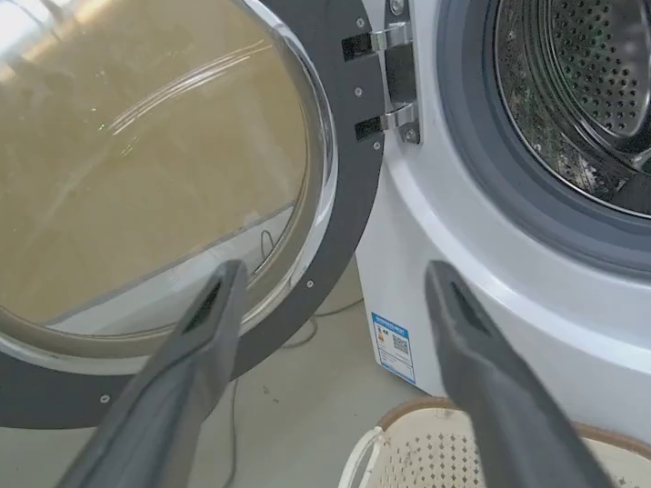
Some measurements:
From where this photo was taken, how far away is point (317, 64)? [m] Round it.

0.38 meters.

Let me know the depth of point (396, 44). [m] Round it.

0.42 meters.

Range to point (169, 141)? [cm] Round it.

35 centimeters.

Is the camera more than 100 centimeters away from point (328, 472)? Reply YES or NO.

NO.

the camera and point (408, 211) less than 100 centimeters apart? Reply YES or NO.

YES.

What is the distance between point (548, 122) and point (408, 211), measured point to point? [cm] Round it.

36 centimeters.

